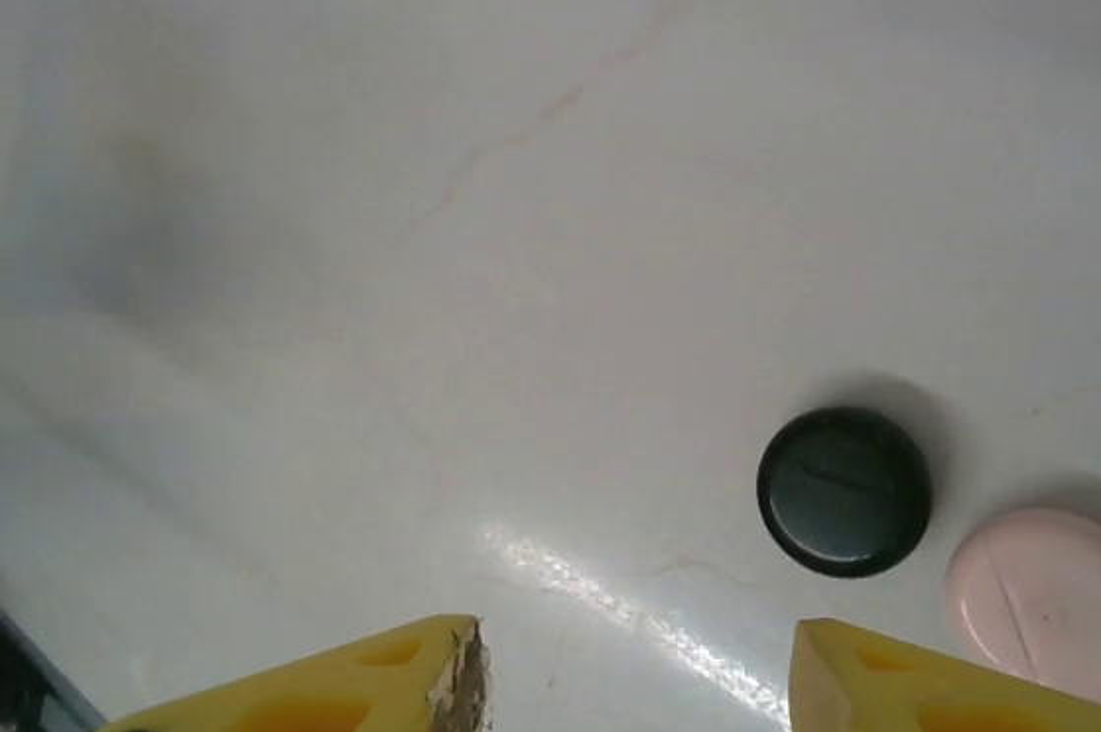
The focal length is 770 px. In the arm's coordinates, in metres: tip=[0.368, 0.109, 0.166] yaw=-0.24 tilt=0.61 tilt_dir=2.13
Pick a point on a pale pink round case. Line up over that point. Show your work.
Pale pink round case: at (1052, 603)
Going straight down, the gripper lands at: (851, 476)
Gap right in the picture ≈ 0.050 m
Gap up in the picture ≈ -0.028 m
Picture right, in the arm's axes = (cos(yaw), sin(yaw)) = (cos(-0.24), sin(-0.24)) = (0.971, -0.238)
Picture up, in the arm's axes = (-sin(yaw), cos(yaw)) = (0.238, 0.971)
Move = gap right * picture right + gap up * picture up = 0.050 * (0.971, -0.238) + (-0.028) * (0.238, 0.971) = (0.042, -0.039) m
New position = tip + move = (0.368, 0.109) + (0.042, -0.039) = (0.410, 0.070) m
Length of the move = sqrt(0.042^2 + (-0.039)^2) = 0.057 m
Lined up to begin with (within 0.02 m)? 0.057 >= 0.02, so no
